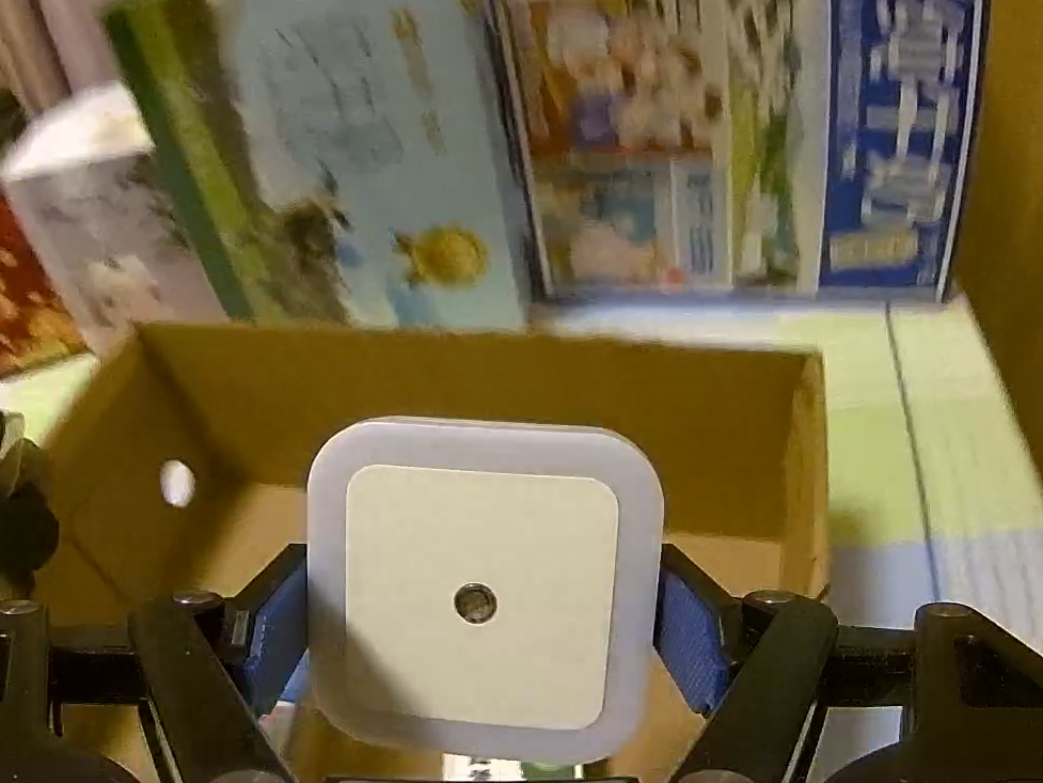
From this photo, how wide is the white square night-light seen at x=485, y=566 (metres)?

0.056 m

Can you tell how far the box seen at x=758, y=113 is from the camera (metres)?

0.413 m

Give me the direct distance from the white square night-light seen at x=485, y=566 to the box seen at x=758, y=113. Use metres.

0.372 m

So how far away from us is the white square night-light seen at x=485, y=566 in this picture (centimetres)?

12.2 cm

